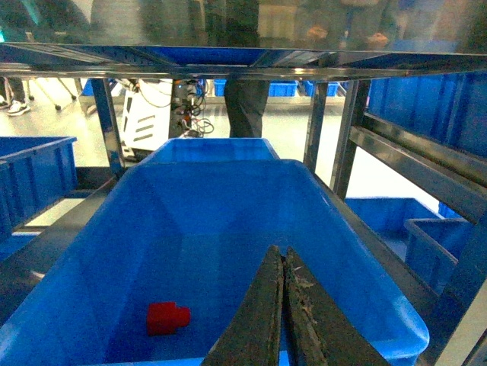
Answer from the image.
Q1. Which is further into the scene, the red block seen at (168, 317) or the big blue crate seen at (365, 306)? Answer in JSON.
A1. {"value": "red block"}

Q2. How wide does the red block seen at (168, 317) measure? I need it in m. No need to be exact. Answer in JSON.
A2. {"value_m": 0.06}

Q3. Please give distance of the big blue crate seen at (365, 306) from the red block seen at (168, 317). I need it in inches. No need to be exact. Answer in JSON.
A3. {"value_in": 10}

